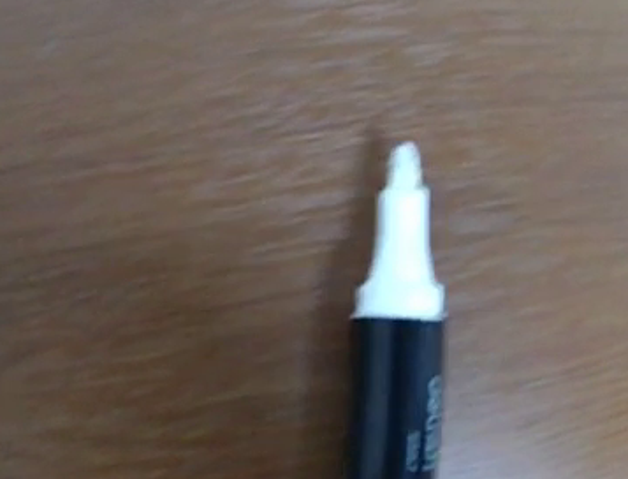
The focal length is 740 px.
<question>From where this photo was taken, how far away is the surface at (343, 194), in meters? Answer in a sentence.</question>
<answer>The z-distance from the camera to the surface at (343, 194) is 0.121 m.</answer>
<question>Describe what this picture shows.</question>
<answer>A marker with a black body and a white tip lies uncapped on a brown wood-grain surface.</answer>
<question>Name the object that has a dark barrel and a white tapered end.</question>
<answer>a marker pen</answer>
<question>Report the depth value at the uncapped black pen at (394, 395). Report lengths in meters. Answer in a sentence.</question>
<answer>From the viewpoint of this photo, the uncapped black pen at (394, 395) is 0.111 m away.</answer>
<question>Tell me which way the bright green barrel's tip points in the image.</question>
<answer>The barrel is black, not green, and its tip points toward the top of the image.</answer>
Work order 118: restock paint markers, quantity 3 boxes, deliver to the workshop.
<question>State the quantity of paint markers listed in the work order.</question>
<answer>3 boxes</answer>
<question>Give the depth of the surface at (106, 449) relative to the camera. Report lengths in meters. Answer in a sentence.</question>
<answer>The camera is separated from the surface at (106, 449) by 0.111 m.</answer>
